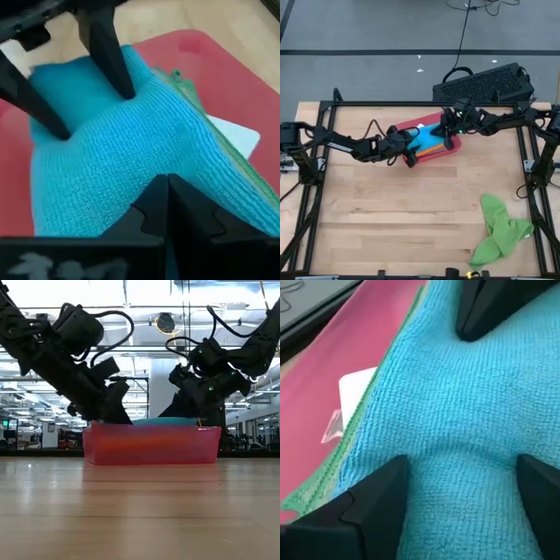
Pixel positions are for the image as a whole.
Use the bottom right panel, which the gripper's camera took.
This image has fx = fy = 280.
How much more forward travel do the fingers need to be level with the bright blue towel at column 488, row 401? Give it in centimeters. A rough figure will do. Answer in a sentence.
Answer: The bright blue towel at column 488, row 401 lies ahead of the gripper tips, along the gripper axis, by 2 centimeters.
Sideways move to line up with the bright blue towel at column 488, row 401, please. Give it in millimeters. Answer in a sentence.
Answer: Relative to the jaws, the side-to-side position of the bright blue towel at column 488, row 401 is 11 millimeters right.
